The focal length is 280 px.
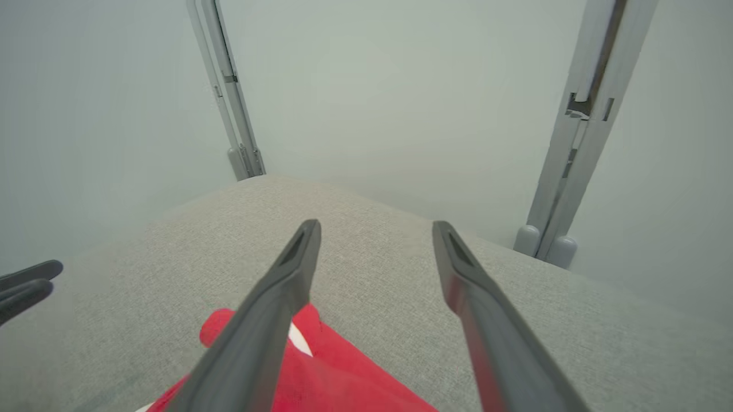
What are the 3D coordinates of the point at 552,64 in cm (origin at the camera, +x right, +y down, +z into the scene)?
(29.7, -22.5, 44.3)

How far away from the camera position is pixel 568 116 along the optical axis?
0.462 m

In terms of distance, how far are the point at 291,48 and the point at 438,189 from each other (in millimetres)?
553

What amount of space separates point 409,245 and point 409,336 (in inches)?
4.94

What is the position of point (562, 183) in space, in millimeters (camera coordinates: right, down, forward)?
(360, -40, 515)

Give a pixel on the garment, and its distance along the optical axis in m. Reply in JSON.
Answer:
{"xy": [343, 371], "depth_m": 0.192}

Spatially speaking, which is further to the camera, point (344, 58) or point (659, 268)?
point (344, 58)

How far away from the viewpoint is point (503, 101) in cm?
51.0

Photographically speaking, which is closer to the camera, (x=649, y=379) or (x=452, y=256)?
(x=452, y=256)

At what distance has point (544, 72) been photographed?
454mm

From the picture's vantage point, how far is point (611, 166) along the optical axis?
1.494 feet

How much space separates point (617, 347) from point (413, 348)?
0.172m

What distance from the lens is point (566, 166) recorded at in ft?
1.635

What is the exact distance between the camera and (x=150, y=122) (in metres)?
0.836

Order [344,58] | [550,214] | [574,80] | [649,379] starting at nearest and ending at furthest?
[649,379], [574,80], [550,214], [344,58]

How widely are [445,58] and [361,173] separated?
1.228 feet

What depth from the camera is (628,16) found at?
367mm

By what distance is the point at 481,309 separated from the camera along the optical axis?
0.237 ft
